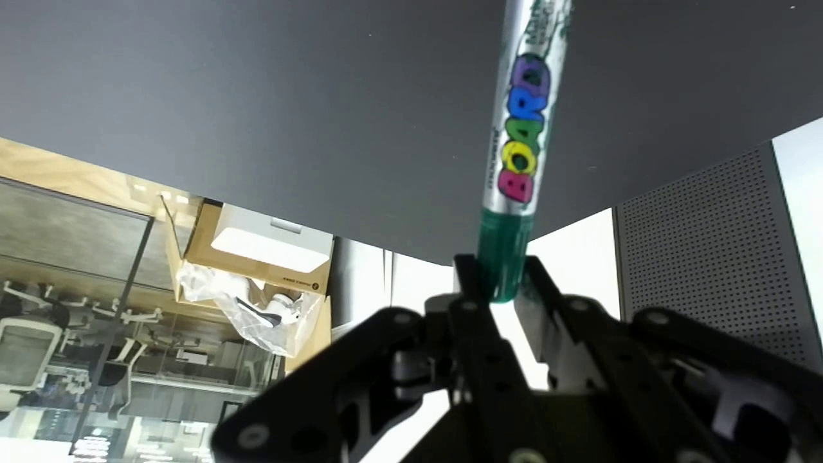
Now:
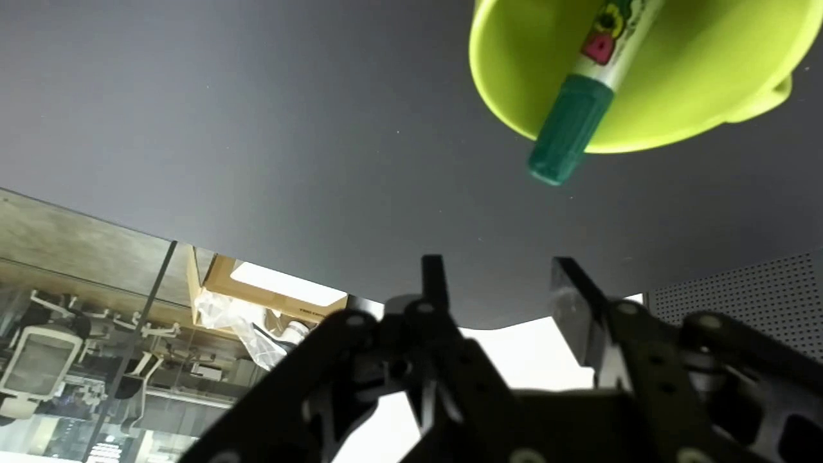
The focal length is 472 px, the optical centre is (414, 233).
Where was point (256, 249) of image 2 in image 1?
[237, 186]
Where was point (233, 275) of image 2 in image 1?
[213, 244]
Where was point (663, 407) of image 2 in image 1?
on the gripper
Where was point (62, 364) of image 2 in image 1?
[43, 354]
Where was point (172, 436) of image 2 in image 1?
[161, 424]
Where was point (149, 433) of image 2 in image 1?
[137, 421]
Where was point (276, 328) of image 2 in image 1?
[260, 301]
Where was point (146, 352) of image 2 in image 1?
[129, 338]
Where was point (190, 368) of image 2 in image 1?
[175, 354]
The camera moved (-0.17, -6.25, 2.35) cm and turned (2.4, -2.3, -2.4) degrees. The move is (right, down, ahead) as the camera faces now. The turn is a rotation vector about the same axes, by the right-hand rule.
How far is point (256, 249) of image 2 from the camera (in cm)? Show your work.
Same point in image 1: (237, 186)
Lens distortion: small
Corrected for the turn = (237, 186) rotated by (-2.4, 2.3, 2.4) degrees = (261, 200)
Parallax in y = 200 - 249 = -49 px
Pixels from centre = 200 - 233 = -33 px
Depth = (focal length * move down - pixels from centre * move ahead) / parallax = (472 * (-6.25) - (-33) * 2.35) / (-49) = (-2950 - (-77.55)) / (-49) = -2872.45 / (-49) = 58.6 cm
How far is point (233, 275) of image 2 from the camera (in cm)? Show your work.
Same point in image 1: (213, 244)
Lens distortion: small
Corrected for the turn = (213, 244) rotated by (-2.4, 2.3, 2.4) degrees = (234, 256)
Parallax in y = 256 - 275 = -19 px
Pixels from centre = 256 - 233 = 23 px
Depth = (focal length * move down - pixels from centre * move ahead) / parallax = (472 * (-6.25) - 23 * 2.35) / (-19) = (-2950 - 54.05) / (-19) = -3004.05 / (-19) = 158.1 cm
